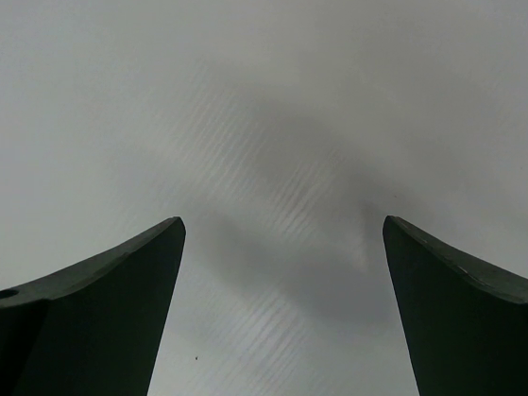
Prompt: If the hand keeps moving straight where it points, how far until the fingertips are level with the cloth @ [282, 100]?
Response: Approx. 0.083m

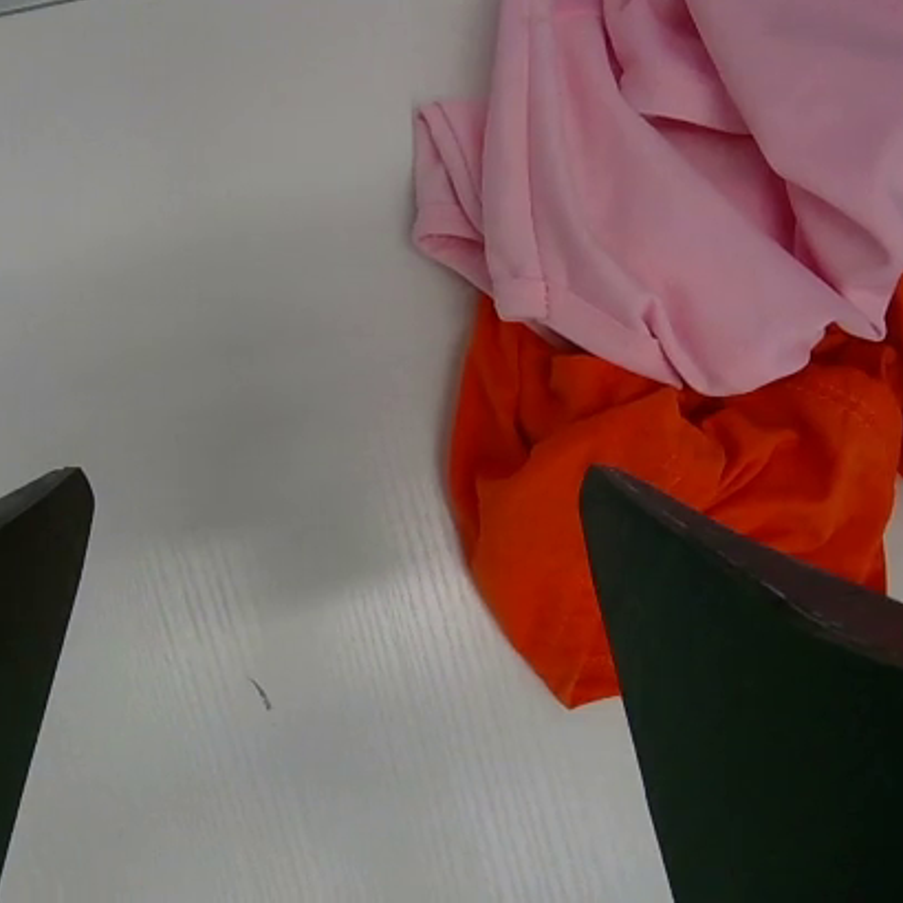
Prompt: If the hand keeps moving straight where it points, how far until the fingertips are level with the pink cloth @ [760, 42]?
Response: Approx. 0.187m

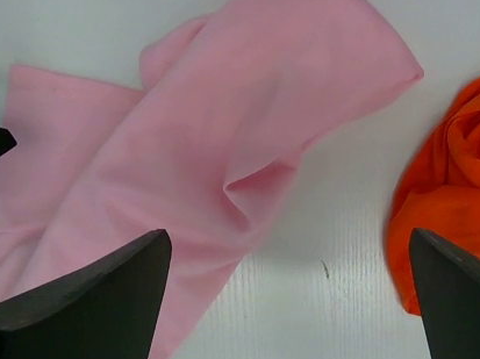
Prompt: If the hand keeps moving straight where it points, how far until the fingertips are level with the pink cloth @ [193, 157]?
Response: Approx. 0.132m

